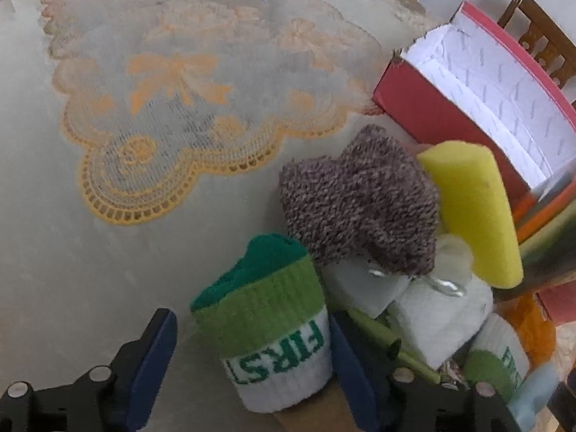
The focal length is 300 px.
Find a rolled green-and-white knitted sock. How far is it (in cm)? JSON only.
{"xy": [275, 329], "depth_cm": 9.3}
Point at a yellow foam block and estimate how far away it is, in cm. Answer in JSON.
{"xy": [475, 212], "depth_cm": 9.7}
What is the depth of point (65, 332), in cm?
12.4
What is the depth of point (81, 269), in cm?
13.6
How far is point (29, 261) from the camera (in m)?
0.133
